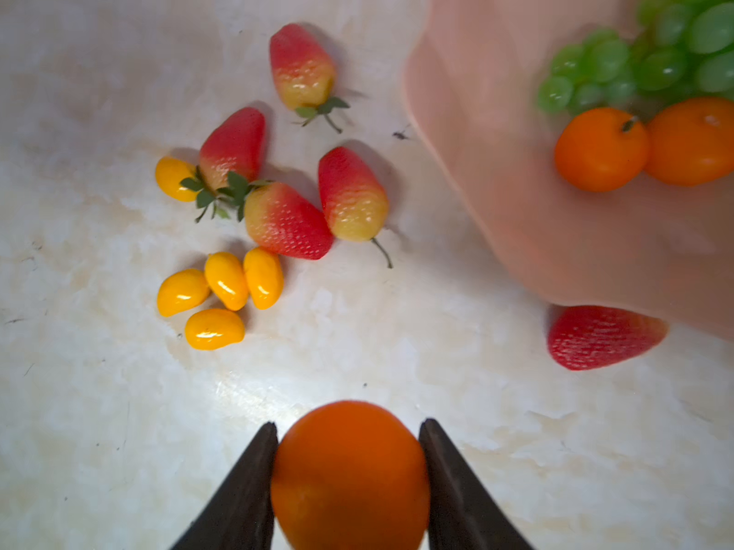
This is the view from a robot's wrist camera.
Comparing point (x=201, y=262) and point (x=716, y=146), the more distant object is point (x=201, y=262).
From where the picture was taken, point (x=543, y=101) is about one hundred ninety millimetres away.
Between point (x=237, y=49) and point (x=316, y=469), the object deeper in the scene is point (x=237, y=49).
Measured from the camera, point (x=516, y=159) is one hundred eighty-nine millimetres away.
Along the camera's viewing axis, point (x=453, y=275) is two hundred five millimetres out.
